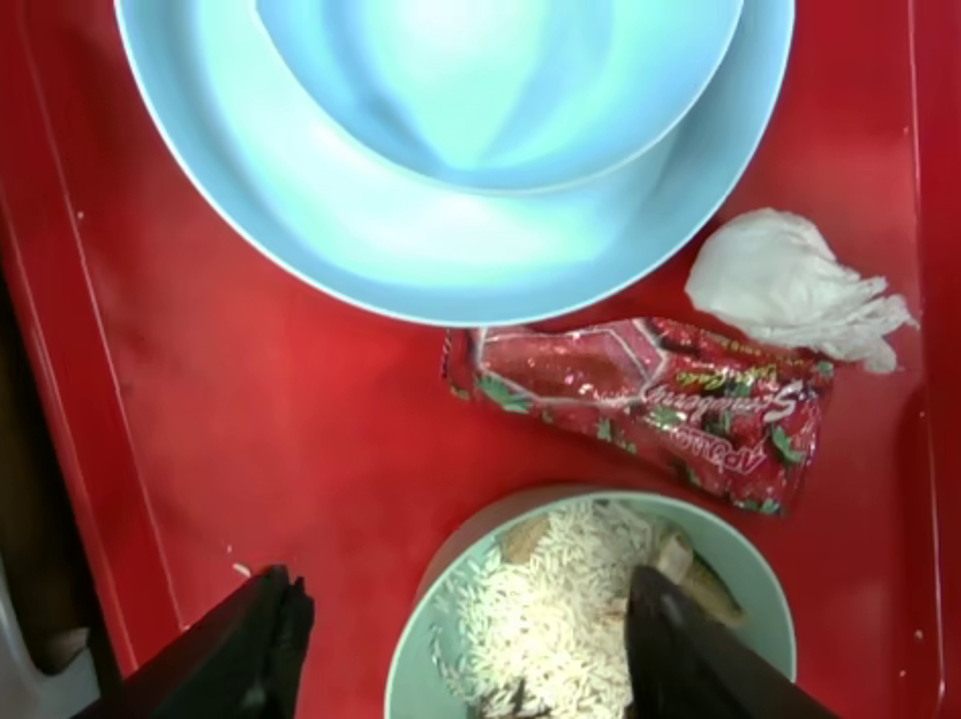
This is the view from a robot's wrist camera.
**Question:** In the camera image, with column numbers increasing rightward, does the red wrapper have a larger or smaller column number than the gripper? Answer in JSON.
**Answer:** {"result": "larger"}

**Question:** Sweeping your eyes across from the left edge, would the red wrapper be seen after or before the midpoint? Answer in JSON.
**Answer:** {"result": "after"}

